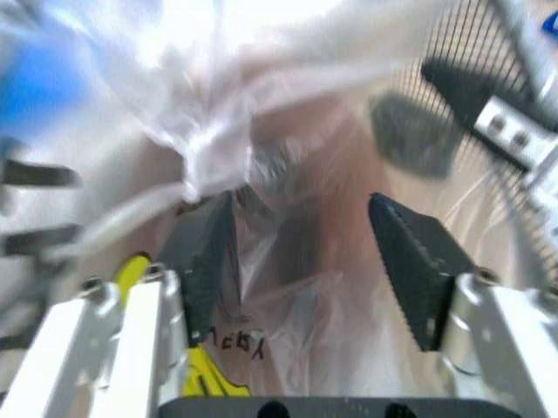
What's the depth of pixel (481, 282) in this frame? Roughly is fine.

7 cm.

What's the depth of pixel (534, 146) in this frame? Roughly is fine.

12 cm.

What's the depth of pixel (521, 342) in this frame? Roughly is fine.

6 cm.

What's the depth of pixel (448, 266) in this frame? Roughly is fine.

8 cm.

